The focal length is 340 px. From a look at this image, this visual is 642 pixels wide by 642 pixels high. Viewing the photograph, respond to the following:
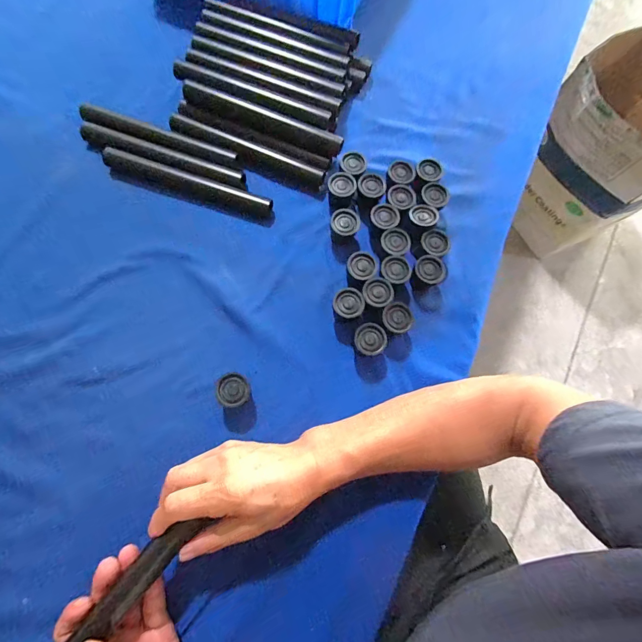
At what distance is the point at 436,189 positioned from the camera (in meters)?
0.42

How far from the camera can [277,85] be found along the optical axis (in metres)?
0.44

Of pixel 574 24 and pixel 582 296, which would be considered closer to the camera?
pixel 574 24

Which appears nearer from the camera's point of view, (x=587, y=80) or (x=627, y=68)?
(x=587, y=80)

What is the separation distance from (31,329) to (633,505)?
551 mm

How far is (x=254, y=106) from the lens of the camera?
0.43 m

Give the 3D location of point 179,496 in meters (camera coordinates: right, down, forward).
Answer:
(-0.111, 0.138, 0.266)

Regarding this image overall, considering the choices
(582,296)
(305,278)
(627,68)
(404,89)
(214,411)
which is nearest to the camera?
(214,411)

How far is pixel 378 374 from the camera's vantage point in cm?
39.2

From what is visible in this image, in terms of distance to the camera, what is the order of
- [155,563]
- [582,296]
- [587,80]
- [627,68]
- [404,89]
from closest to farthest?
[155,563]
[404,89]
[587,80]
[627,68]
[582,296]

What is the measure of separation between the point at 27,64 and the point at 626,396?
1.62 meters

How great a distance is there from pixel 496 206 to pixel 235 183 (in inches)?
13.63

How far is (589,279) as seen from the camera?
3.930 ft

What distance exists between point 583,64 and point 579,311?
2.420 ft

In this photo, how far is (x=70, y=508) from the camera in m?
0.33

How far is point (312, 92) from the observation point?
436 mm

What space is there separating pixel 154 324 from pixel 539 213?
1.18 m

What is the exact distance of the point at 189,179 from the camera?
1.359ft

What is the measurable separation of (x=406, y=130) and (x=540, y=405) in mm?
400

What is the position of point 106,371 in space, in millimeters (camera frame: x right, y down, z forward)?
(-239, 56, 370)

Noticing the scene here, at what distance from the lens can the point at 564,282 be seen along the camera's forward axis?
3.916 feet

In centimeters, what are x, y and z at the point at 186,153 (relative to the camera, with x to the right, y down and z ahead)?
(-17.4, -21.7, 42.5)

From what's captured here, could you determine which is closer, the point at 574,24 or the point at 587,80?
the point at 574,24
